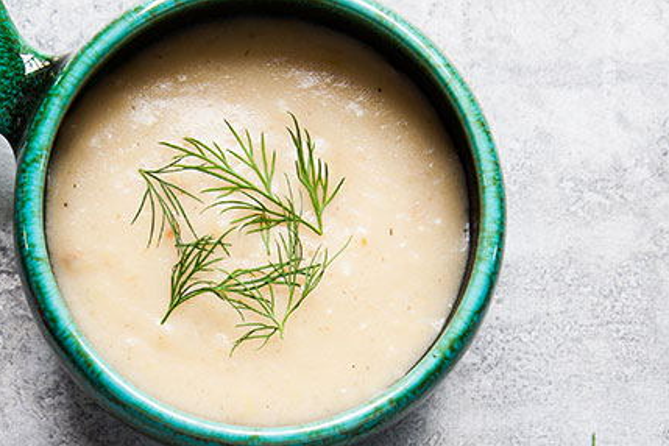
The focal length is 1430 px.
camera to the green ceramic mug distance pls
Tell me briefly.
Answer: Looks like 14.8 inches.
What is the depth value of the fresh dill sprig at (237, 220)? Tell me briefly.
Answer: About 14.4 inches.
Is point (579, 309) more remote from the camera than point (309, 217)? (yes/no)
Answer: yes
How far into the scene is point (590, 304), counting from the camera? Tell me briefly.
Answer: Roughly 17.5 inches from the viewpoint.
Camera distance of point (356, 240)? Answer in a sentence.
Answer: The depth is 14.7 inches.
